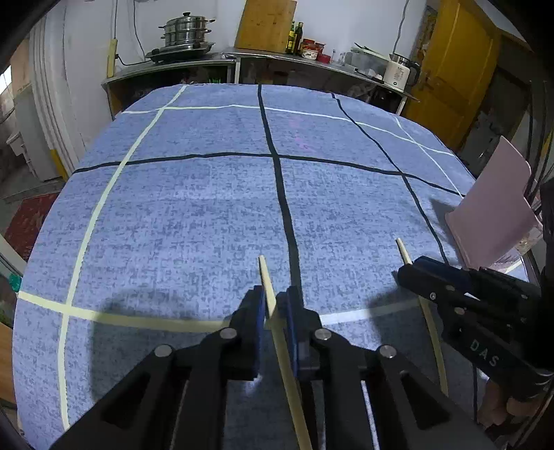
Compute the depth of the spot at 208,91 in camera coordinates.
Close to 31.9 cm.
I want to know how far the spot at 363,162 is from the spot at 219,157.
Around 16.5 cm, point to point.
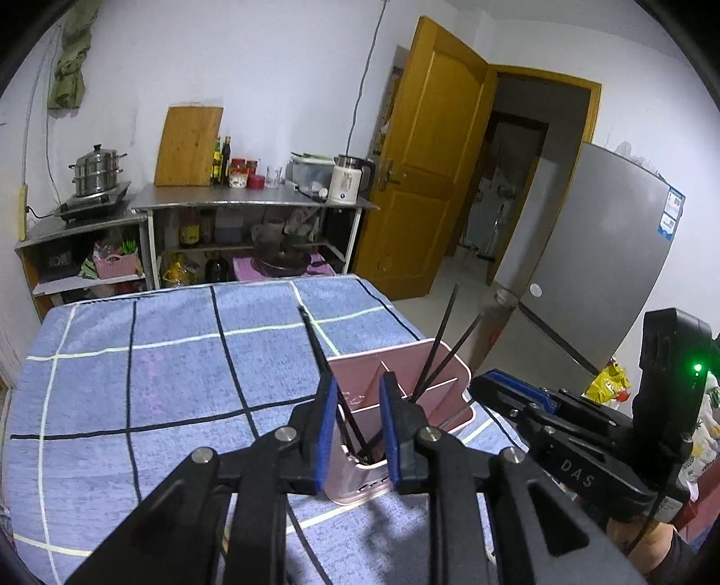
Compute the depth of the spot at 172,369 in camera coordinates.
Close to 32.3 cm.
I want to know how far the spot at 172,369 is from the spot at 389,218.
Around 146.3 cm, point to point.
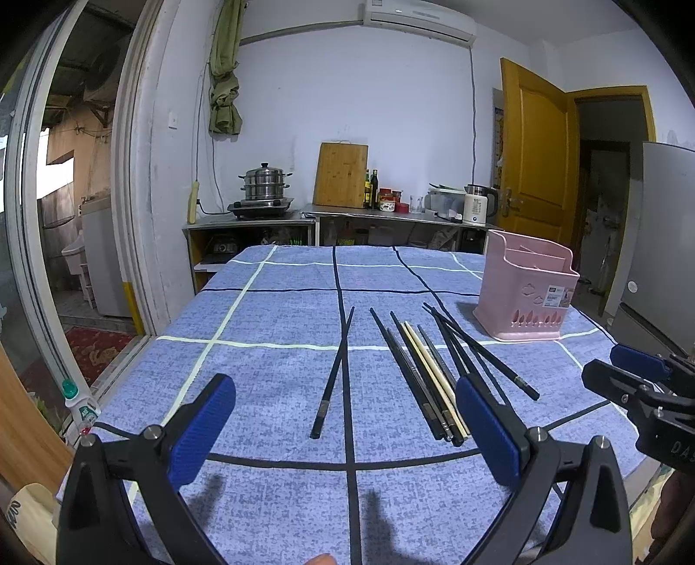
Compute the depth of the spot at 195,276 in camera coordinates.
Close to 137.2 cm.
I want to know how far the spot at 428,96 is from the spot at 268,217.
Around 138.1 cm, point to point.
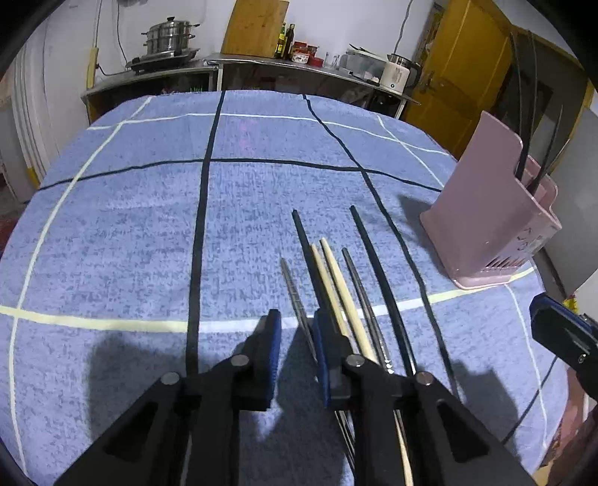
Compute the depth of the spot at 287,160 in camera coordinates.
Close to 22.2 cm.
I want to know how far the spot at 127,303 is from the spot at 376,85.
Around 131.8 cm, point to point.
